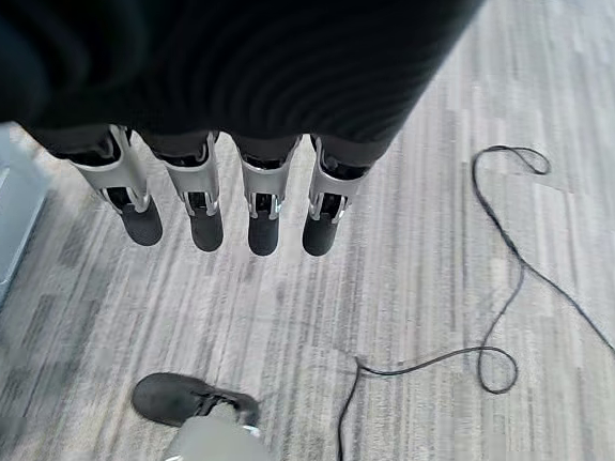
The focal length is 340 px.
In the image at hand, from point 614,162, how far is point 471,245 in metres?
0.499

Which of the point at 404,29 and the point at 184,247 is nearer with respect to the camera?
the point at 404,29

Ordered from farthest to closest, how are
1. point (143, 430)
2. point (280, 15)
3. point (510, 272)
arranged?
point (510, 272) > point (143, 430) > point (280, 15)

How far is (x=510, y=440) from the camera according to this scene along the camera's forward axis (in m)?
0.588

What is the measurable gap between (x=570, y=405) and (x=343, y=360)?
43.5 cm

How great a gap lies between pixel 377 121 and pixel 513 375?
0.733 metres

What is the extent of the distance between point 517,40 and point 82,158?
1.217 meters

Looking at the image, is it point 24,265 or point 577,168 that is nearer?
point 24,265

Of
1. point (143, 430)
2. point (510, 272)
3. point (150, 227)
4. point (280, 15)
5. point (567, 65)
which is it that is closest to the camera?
point (280, 15)

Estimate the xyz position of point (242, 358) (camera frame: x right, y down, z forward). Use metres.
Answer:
(-0.107, 0.211, 0.540)

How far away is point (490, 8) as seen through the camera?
40.68 inches

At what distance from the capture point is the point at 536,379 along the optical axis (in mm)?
644

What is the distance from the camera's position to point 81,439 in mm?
457

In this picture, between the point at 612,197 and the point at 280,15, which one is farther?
the point at 612,197

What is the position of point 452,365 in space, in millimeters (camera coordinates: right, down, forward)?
(261, 244, 621)

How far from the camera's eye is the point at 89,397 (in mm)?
476

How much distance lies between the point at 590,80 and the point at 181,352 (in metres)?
1.243

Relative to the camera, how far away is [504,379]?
2.076ft

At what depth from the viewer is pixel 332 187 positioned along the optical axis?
0.119 metres

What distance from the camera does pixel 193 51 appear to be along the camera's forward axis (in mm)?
50

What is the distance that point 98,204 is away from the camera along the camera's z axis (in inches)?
22.01

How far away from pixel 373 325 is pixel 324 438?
202 millimetres

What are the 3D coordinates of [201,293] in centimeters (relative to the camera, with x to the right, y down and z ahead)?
(-18.0, 10.8, 55.9)
